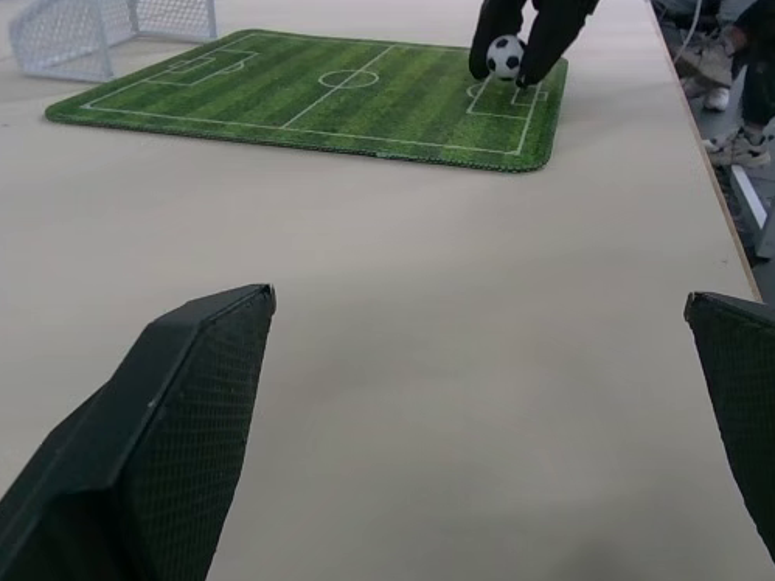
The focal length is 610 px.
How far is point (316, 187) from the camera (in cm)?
23.1
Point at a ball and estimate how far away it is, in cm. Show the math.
Position in the image: (505, 55)
Edges: (504, 36), (504, 78)
Apparent size = 78 - 36 = 42 px
True size ~ 2.1 cm
Depth = focal length * true size / apparent size = 610 * 2.1 / 42 = 30.5 cm
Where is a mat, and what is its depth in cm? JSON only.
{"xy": [316, 92], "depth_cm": 31.8}
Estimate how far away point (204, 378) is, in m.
0.07
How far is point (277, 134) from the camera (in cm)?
26.7
